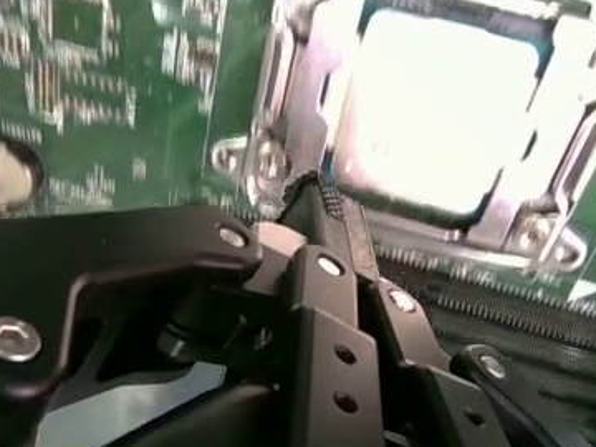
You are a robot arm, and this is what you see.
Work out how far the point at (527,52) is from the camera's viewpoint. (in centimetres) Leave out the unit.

14.8

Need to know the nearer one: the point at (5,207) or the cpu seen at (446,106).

cpu seen at (446,106)

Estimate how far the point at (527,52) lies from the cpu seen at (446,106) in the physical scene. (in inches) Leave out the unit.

0.8

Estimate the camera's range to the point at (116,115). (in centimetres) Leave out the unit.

18.4

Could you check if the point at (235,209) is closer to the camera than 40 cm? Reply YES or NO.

YES.

